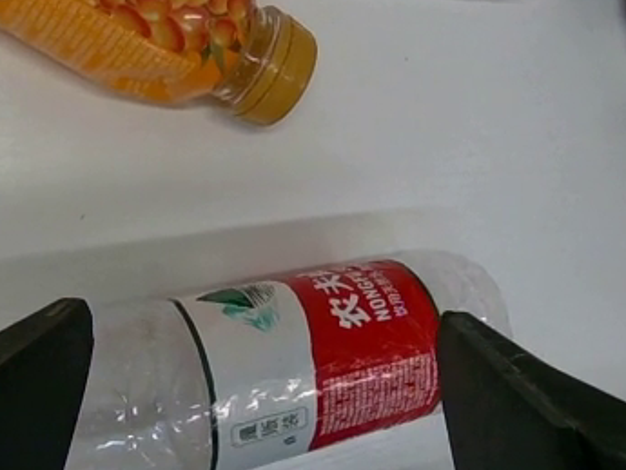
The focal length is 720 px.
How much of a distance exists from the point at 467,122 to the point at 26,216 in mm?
198

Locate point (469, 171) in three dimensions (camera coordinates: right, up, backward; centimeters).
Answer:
(7.2, 3.0, -33.5)

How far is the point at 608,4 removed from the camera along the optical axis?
0.37 meters

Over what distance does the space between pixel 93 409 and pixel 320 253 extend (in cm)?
12.0

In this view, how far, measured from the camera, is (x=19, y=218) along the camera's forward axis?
24.1 cm

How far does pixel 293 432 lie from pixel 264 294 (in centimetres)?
4.6

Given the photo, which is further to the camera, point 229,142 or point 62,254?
point 229,142

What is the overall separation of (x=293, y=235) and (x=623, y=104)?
20.7 centimetres

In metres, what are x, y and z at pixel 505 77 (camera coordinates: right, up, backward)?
(0.091, 0.075, -0.343)

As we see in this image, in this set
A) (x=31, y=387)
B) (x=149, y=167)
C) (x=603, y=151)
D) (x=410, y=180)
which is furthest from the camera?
(x=603, y=151)

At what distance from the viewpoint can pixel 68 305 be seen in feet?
0.46

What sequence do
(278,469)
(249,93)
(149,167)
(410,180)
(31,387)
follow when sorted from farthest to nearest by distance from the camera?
(410,180) → (278,469) → (149,167) → (249,93) → (31,387)

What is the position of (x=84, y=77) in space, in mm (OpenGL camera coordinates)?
(-76, 52, -233)

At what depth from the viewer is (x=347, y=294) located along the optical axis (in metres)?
0.25

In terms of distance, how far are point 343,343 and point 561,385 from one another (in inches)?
5.50

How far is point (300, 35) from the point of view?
24.7 cm

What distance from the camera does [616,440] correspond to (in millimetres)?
80

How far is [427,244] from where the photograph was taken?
32.5 cm

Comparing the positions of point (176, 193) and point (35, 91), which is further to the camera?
point (176, 193)

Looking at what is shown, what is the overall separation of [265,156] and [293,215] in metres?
0.03

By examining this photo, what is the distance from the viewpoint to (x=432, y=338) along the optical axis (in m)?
0.25

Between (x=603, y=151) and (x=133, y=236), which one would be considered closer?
(x=133, y=236)

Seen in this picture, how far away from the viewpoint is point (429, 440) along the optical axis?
1.080 ft
